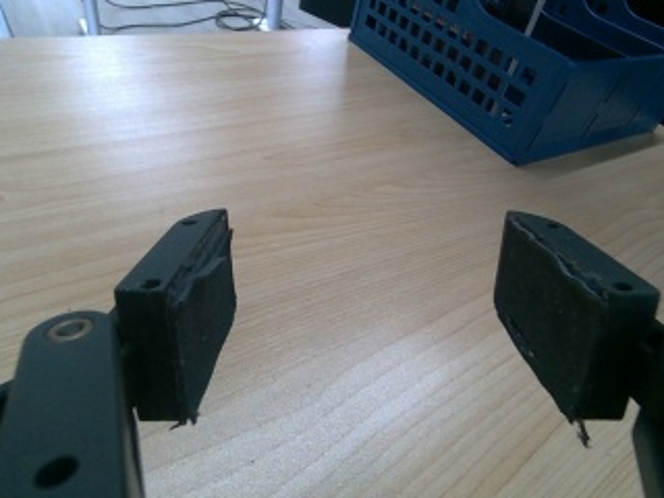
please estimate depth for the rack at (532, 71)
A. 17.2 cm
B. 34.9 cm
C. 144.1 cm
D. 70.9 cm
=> B
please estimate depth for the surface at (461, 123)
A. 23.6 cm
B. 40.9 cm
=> B
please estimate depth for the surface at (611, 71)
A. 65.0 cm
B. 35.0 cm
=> B
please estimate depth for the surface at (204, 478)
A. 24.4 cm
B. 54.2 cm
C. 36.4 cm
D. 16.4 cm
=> D
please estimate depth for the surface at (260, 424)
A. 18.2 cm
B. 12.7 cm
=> A
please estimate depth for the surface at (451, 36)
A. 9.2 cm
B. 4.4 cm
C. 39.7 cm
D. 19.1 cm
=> C
